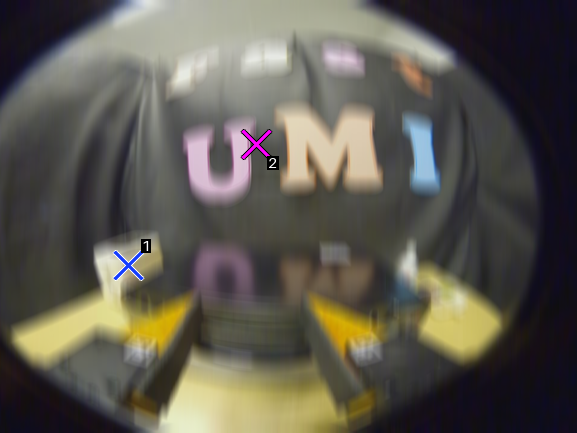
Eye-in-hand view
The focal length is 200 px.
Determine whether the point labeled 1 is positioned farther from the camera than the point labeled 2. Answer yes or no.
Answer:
No.
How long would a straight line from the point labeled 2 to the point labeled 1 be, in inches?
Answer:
22.3
